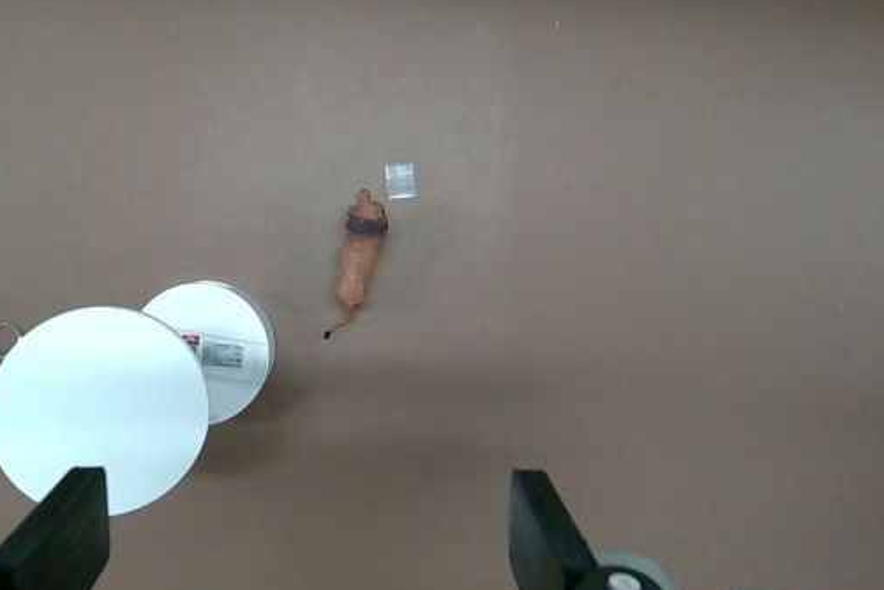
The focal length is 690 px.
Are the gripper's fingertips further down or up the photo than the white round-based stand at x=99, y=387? down
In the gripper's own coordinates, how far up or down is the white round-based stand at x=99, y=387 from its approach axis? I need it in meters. down 0.044 meters
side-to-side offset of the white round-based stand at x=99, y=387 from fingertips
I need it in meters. left 0.130 meters
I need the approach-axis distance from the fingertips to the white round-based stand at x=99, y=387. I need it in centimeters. 20.7 centimeters
